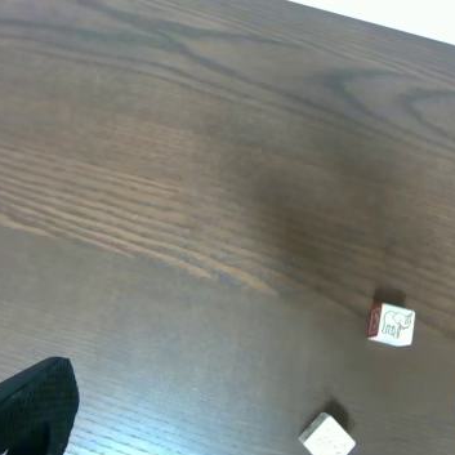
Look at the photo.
Determine the physical width of the block at (392, 317). Answer in m. Round it. Tell me briefly. 0.04 m wide.
Looking at this photo, what's the depth of the block at (392, 317), in m? Round it. Tell me briefly. The block at (392, 317) sits about 0.36 m away.
